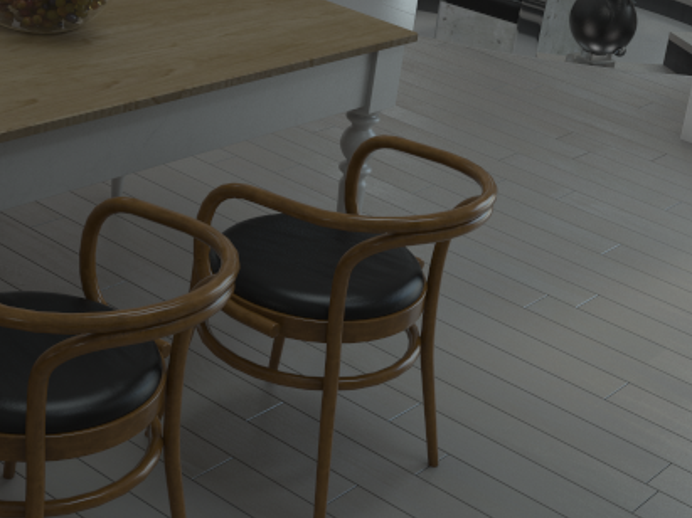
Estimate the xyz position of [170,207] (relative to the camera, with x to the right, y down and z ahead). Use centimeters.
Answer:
(-53, -16, 454)

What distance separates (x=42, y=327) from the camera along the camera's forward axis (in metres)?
2.35

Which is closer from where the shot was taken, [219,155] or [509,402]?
[509,402]

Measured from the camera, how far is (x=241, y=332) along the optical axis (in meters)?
3.90

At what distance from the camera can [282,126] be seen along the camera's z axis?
352 centimetres

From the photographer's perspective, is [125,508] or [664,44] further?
[664,44]

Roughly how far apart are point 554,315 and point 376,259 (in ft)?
3.73

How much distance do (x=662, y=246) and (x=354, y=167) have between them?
169cm

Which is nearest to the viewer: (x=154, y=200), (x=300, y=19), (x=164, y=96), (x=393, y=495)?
(x=164, y=96)

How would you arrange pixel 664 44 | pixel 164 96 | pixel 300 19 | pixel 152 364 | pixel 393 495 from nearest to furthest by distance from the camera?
pixel 152 364 → pixel 164 96 → pixel 393 495 → pixel 300 19 → pixel 664 44

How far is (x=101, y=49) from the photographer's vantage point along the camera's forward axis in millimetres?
3295

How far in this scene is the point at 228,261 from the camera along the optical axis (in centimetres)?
259

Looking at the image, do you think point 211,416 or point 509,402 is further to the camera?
point 509,402

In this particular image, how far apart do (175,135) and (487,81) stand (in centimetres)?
306

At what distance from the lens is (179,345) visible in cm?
275

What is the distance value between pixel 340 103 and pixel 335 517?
3.35ft

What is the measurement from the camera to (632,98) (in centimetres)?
617

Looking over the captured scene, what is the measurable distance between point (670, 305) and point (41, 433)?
238cm

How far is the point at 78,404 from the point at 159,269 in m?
1.59

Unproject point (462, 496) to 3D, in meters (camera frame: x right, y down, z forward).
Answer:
(0.26, 0.52, 3.36)

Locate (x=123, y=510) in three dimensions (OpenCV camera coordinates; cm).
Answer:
(-45, 51, 316)

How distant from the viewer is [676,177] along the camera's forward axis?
5373 millimetres

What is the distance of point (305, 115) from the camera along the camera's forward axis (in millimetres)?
3578
